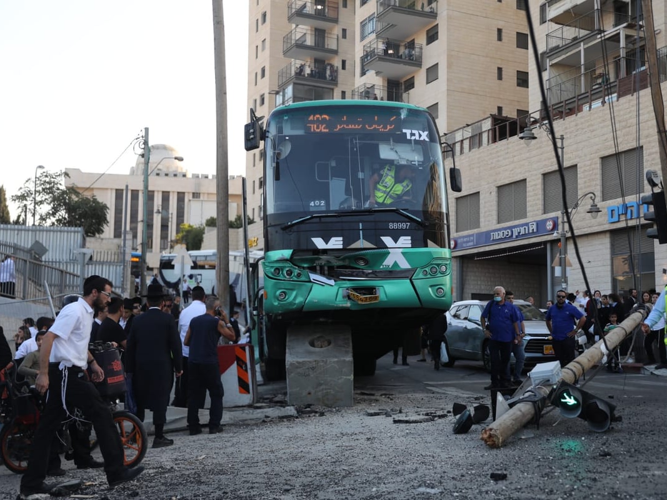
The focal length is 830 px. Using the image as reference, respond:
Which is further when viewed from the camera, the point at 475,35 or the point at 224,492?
the point at 475,35

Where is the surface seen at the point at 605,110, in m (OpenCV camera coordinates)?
(9.77, -5.02, 29.68)

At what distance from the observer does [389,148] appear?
1238cm

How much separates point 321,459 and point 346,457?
23cm

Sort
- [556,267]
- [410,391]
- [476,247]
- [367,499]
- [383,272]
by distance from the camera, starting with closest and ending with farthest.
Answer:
[367,499] → [383,272] → [410,391] → [556,267] → [476,247]

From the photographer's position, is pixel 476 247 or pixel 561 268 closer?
pixel 561 268

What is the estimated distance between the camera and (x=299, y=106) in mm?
12661

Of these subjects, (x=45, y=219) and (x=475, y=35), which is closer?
(x=475, y=35)

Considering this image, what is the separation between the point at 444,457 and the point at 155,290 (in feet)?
13.7

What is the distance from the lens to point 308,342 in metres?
12.5

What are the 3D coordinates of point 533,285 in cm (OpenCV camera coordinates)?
(936, 165, 3873)

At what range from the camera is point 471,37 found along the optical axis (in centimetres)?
4511

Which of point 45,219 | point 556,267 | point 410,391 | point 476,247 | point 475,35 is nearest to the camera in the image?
point 410,391

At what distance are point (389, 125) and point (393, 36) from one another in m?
36.8

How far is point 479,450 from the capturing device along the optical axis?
24.9 ft

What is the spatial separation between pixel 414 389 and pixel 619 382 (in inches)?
153

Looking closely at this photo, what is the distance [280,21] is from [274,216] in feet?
184

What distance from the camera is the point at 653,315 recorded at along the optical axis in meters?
9.79

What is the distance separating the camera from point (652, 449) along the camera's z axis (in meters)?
7.21

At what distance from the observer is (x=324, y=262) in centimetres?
1172

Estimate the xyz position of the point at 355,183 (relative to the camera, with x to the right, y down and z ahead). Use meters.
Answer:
(0.32, -0.97, 12.11)

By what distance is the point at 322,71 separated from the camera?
6090cm

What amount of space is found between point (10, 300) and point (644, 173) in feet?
67.5
